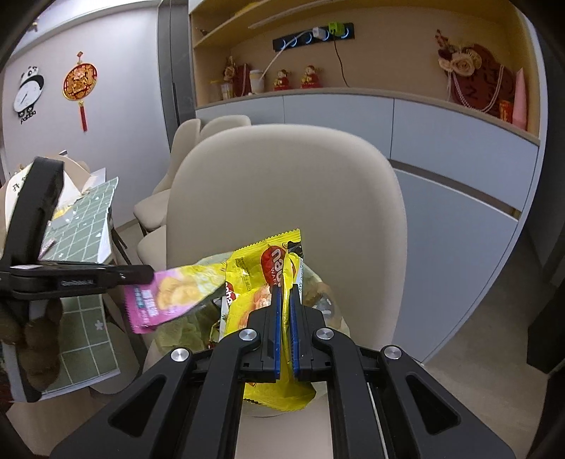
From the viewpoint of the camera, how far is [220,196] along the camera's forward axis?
11.81 inches

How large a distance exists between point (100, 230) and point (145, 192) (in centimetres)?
203.0

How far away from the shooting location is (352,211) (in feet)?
0.748

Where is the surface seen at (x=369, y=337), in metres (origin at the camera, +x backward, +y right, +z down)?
(-0.241, 0.109, 0.127)

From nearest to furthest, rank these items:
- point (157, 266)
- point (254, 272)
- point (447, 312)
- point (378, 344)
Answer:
point (254, 272)
point (378, 344)
point (447, 312)
point (157, 266)

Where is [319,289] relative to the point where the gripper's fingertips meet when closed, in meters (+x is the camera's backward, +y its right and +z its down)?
(-0.056, 0.031, 0.009)

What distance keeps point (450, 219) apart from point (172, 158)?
5.118 ft

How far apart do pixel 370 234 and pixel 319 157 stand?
0.347 feet

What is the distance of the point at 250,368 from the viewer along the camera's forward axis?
0.066 meters

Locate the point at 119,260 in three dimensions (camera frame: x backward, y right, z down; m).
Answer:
(-1.461, -1.377, 0.193)

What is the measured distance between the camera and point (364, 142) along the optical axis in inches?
9.26

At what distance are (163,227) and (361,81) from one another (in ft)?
3.648

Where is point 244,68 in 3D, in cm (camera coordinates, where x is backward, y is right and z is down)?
(-106.3, -24.4, -107.2)

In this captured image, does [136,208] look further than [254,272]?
Yes

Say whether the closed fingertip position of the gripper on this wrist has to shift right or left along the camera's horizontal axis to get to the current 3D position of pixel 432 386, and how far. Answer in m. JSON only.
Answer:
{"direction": "right", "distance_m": 0.047}

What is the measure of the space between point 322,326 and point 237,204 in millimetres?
235

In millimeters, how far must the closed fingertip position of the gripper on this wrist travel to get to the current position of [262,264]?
33

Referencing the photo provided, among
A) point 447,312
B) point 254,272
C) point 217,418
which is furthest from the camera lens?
point 447,312

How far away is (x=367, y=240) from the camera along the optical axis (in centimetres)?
22.4

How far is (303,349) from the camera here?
0.075 m

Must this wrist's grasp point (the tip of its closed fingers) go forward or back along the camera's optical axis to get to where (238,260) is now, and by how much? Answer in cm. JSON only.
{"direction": "forward", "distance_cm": 3.3}

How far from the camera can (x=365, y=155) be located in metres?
0.222

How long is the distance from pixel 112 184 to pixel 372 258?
760 millimetres

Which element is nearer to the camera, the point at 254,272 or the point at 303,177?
the point at 254,272

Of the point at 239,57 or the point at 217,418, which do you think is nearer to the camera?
the point at 217,418

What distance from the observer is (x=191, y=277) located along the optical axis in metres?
0.188

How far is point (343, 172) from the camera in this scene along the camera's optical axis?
0.228 m
